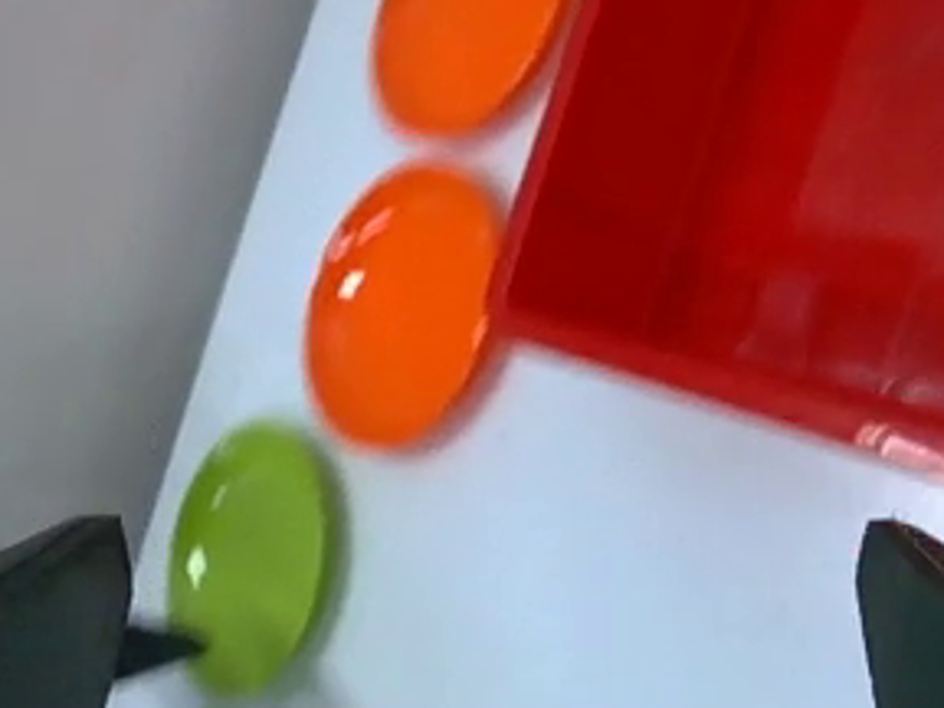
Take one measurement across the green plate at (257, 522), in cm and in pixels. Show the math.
Real size ≈ 14.4 cm
Edge pixels: (247, 690), (259, 425)
Size in the image = √((259 - 247)² + (690 - 425)²) = 265 px
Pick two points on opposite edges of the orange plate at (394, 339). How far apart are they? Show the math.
Real size ≈ 14.5 cm
Edge pixels: (383, 443), (418, 164)
Size in the image = √((418 - 383)² + (443 - 164)²) = 281 px
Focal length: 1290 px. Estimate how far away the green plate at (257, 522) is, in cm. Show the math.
Distance = focal length · real size / size in the image = 1290 · 14.4 / 265 = 70.1 cm
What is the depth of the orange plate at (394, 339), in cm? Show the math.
Distance = focal length · real size / size in the image = 1290 · 14.5 / 281 = 66.6 cm
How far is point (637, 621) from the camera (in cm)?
51.7
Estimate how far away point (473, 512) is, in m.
0.600
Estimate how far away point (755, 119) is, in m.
0.527
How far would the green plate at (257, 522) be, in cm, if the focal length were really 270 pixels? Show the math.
Distance = focal length · real size / size in the image = 270 · 14.4 / 265 = 14.7 cm
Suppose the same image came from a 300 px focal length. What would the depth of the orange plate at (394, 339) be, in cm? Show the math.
Distance = focal length · real size / size in the image = 300 · 14.5 / 281 = 15.5 cm
